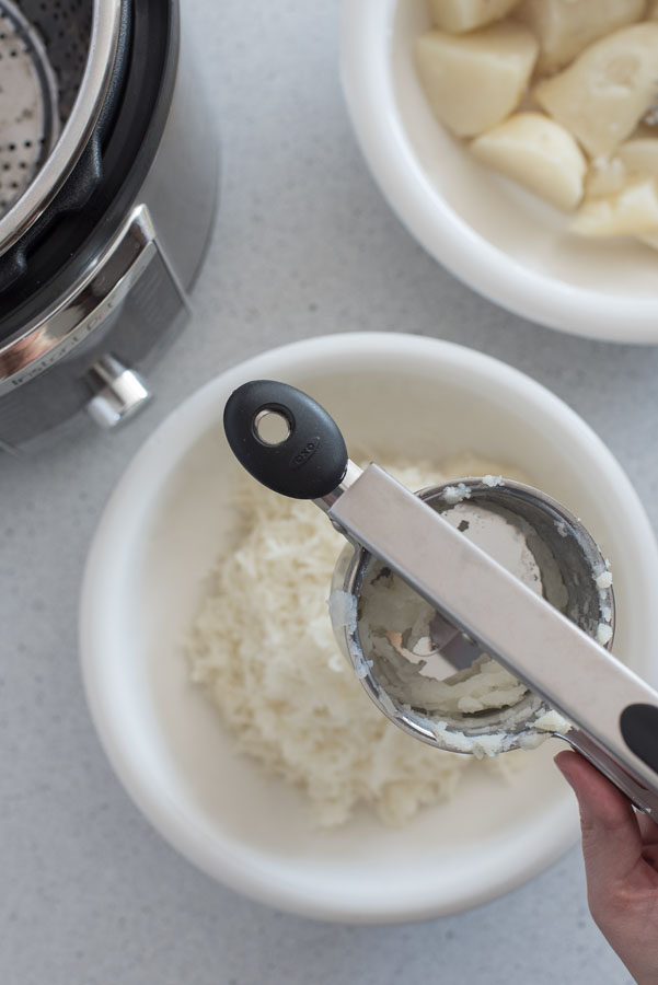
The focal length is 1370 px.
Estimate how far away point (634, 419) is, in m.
0.630
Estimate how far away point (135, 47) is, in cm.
48.1
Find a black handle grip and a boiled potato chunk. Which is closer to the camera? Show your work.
Black handle grip: pixel (296, 451), depth ≈ 45.7 cm
Boiled potato chunk: pixel (475, 74), depth ≈ 58.2 cm
Depths: 45.7 < 58.2
Closer to the camera: black handle grip
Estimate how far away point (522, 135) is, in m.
0.587
